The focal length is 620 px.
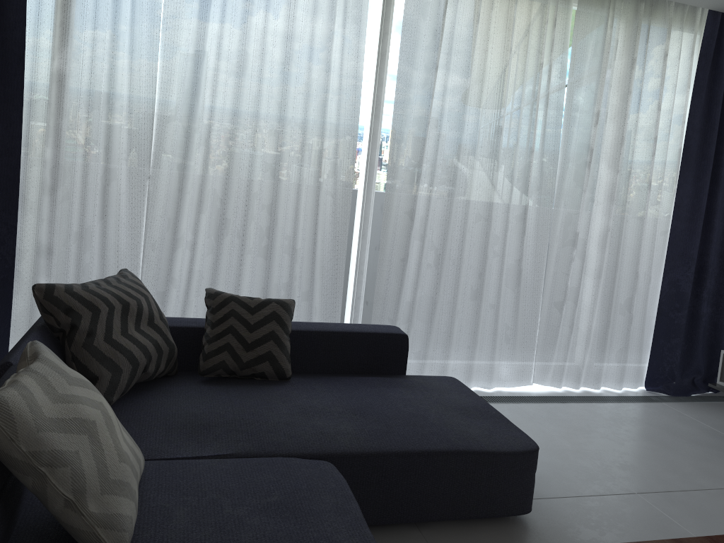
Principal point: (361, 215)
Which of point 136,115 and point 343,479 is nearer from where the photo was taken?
point 343,479

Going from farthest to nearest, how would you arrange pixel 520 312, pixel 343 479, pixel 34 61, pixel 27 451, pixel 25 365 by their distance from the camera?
pixel 520 312 → pixel 34 61 → pixel 343 479 → pixel 25 365 → pixel 27 451

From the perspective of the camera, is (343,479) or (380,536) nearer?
(343,479)

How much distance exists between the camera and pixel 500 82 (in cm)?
371

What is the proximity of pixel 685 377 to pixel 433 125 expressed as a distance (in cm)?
256

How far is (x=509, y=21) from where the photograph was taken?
3682mm

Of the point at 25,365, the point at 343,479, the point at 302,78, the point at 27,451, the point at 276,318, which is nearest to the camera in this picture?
the point at 27,451

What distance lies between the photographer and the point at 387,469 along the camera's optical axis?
2.17 m

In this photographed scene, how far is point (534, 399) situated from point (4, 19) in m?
3.54

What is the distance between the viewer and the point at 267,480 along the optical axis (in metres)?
1.85

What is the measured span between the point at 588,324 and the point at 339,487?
2640mm

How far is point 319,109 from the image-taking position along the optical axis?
3486mm

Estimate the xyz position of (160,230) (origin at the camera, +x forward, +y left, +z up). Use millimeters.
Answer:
(3349, 1082, -77)

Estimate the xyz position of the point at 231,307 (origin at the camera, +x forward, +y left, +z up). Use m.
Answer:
(2.75, 0.58, -0.41)

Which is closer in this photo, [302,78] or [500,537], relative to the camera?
[500,537]

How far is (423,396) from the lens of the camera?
271cm

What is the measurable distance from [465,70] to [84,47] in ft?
6.78

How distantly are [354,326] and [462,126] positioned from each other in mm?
1365

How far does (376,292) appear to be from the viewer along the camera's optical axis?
3.63 m

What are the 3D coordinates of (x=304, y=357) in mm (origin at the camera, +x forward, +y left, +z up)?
(2924, 270, -663)

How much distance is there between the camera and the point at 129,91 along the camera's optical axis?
10.5 feet

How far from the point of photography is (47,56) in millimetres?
3132

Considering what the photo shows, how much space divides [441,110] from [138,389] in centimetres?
221
